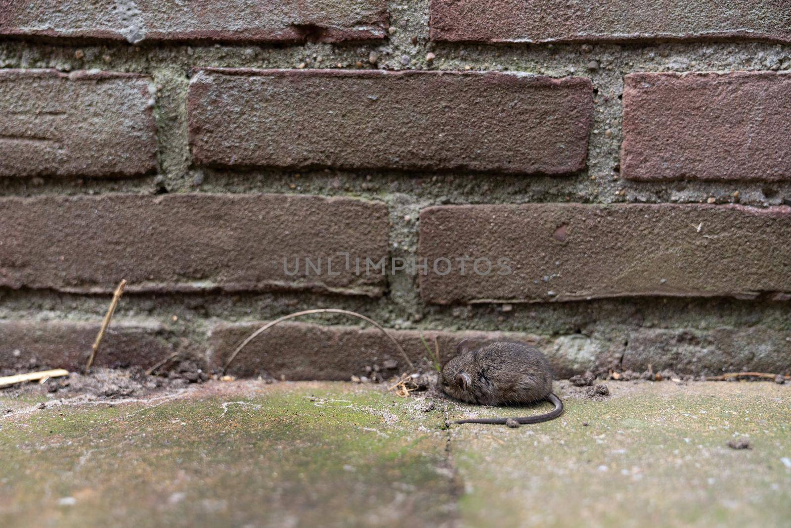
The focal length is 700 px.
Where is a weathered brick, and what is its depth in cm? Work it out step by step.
Location: (391, 120)
Endpoints: (192, 117), (590, 123)
Size in pixels = sqrt((590 - 192)**2 + (123 - 117)**2) = 398 px
Actual size ~ 20.7 cm
Distance = focal length * actual size / size in pixels = 700 * 20.7 / 398 = 36.4 cm
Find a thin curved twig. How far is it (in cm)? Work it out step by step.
Location: (309, 312)
Endpoints: (233, 351), (383, 328)
Size in pixels = sqrt((383 - 233)**2 + (351 - 328)**2) = 152 px
Actual size ~ 8.2 cm
Distance = focal length * actual size / size in pixels = 700 * 8.2 / 152 = 37.8 cm
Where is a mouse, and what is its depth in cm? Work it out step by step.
Location: (500, 379)
Endpoints: (443, 368), (561, 401)
Size in pixels = sqrt((561 - 443)**2 + (401 - 368)**2) = 123 px
Actual size ~ 6.1 cm
Distance = focal length * actual size / size in pixels = 700 * 6.1 / 123 = 34.7 cm
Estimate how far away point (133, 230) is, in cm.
37.1
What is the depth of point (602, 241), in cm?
36.4
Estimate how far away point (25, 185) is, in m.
0.38
